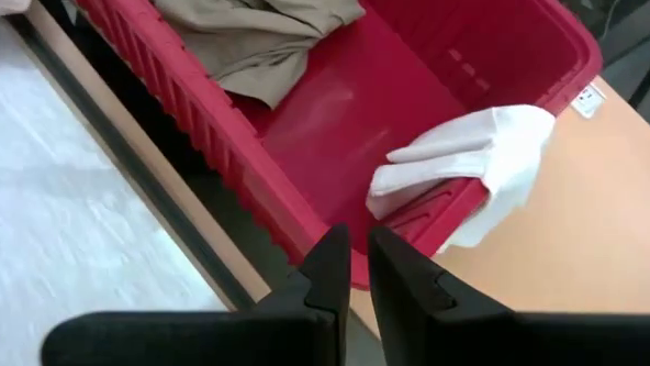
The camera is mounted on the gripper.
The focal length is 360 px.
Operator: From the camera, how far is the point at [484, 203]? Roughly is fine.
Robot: 13 inches
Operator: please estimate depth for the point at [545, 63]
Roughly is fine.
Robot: 18 inches
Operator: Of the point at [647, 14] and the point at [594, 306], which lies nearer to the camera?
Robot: the point at [594, 306]
